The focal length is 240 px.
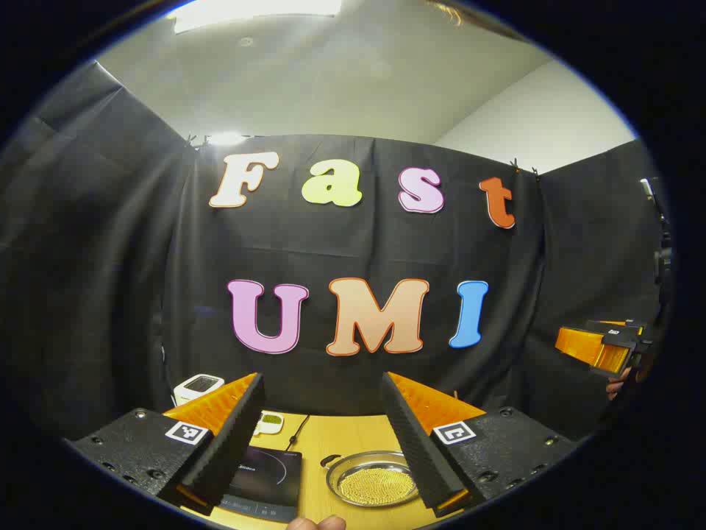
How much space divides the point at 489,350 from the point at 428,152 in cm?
106.3

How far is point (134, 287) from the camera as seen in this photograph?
60.0cm

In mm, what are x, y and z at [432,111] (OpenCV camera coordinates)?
(900, -1810, 1867)

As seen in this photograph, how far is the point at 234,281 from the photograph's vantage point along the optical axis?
0.775 m

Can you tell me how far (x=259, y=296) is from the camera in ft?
2.535

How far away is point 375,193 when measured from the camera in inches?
35.55

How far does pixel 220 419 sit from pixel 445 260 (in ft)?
2.900

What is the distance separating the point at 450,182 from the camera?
945 millimetres

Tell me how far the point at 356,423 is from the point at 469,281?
75.1 cm

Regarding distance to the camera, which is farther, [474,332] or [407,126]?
[407,126]

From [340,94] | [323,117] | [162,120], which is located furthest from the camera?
[323,117]

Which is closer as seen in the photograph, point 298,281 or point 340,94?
point 298,281

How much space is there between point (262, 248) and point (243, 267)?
0.106 meters

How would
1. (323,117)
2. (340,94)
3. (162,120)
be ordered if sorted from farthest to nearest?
(323,117) → (340,94) → (162,120)

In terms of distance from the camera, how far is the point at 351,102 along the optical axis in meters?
1.826

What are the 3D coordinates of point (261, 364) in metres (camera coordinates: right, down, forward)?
(-0.321, 0.409, 0.731)

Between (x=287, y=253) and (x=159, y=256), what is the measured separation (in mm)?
576

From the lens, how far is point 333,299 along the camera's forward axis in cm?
78.8

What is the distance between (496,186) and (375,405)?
4.057 ft

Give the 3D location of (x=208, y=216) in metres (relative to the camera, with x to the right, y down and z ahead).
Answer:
(-0.610, -0.244, 0.847)

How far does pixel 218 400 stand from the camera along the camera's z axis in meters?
0.090

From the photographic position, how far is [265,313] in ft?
2.510

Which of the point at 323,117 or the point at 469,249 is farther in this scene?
the point at 323,117
